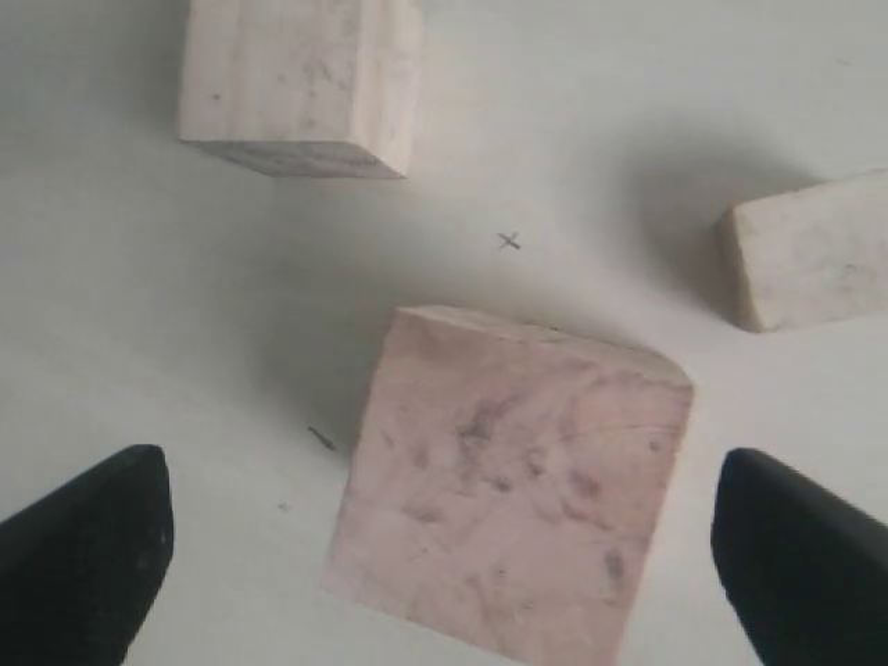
If the end effector travels 0.02 m straight along where it's pointed, does it stop short of the wooden block seen at (516, 451)?
A. Yes B. No
A
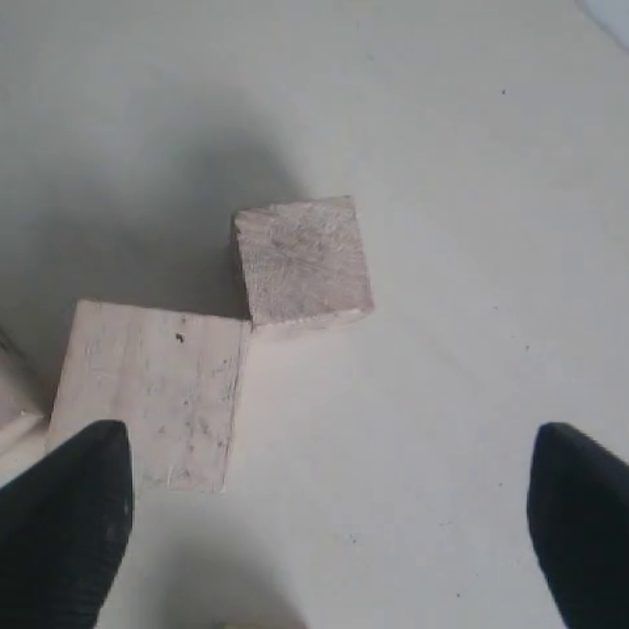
If the end effector travels 0.2 m straight along where it's pointed, does it stop short of the wooden block seen at (155, 370)?
A. Yes B. No
B
